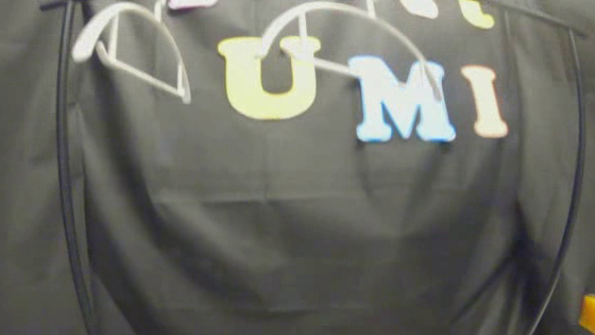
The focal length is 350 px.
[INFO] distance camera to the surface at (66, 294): 0.824 meters
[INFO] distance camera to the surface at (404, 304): 1.074 meters
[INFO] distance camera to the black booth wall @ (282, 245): 0.997 meters
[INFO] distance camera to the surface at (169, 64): 1.055 meters
